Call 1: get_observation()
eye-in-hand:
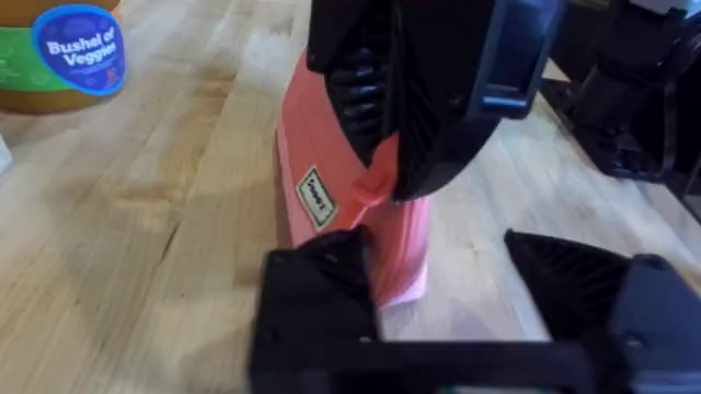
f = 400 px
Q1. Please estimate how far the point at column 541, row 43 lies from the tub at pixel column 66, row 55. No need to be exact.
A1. 0.33 m

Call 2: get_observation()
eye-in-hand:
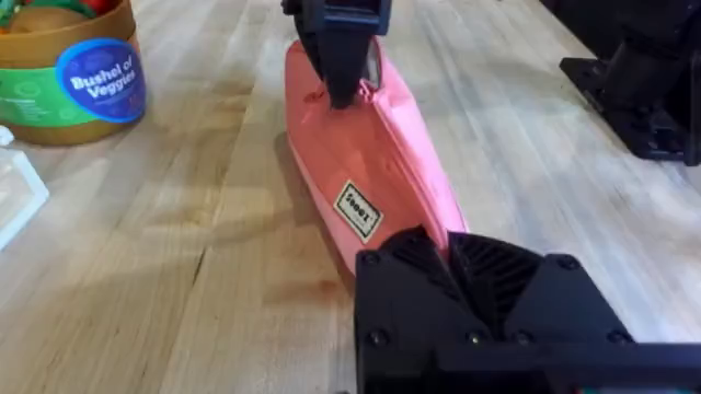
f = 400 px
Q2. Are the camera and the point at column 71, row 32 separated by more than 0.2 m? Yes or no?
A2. Yes

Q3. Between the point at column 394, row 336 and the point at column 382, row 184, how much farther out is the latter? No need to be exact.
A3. 0.11 m

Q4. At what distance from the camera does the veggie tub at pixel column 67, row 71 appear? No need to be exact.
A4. 0.29 m

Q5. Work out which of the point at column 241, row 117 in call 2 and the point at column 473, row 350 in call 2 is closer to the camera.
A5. The point at column 473, row 350 in call 2

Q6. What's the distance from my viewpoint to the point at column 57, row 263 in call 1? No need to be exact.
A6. 0.24 m

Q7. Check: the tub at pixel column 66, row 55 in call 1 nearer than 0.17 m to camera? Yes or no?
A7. No

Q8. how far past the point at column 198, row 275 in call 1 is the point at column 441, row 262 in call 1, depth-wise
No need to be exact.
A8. 0.04 m

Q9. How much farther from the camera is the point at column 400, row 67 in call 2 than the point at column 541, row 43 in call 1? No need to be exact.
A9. 0.37 m

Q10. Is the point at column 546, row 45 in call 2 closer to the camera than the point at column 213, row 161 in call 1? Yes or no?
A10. No

